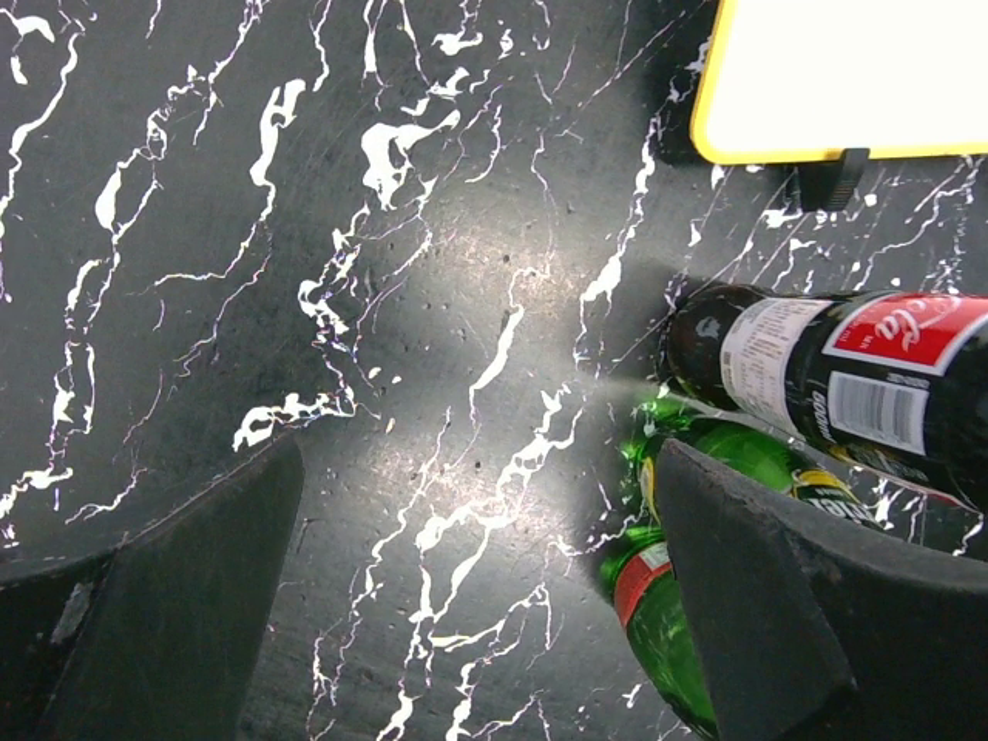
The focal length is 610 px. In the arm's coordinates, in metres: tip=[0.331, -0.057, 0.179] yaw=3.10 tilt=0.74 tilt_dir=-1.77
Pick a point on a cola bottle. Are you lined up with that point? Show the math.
Cola bottle: pixel (865, 386)
Where the gripper would land, going straight down: (434, 367)
Offset right in the image ~ 0.120 m
Offset up in the image ~ 0.012 m (as if seen from straight overhead; perspective puts the point's pixel below the landing spot)
Image right, in the arm's axes = (cos(yaw), sin(yaw)) = (cos(3.10), sin(3.10)) = (-0.999, 0.042)
Image up, in the arm's axes = (-sin(yaw), cos(yaw)) = (-0.042, -0.999)
Move = offset right * image right + offset up * image up = 0.120 * (-0.999, 0.042) + 0.012 * (-0.042, -0.999) = (-0.120, -0.007) m
New position = tip + move = (0.331, -0.057) + (-0.120, -0.007) = (0.211, -0.064) m
Distance to move = sqrt((-0.120)**2 + (-0.007)**2) = 0.120 m
Lined up (within 0.02 m)? 0.120 >= 0.02, so no
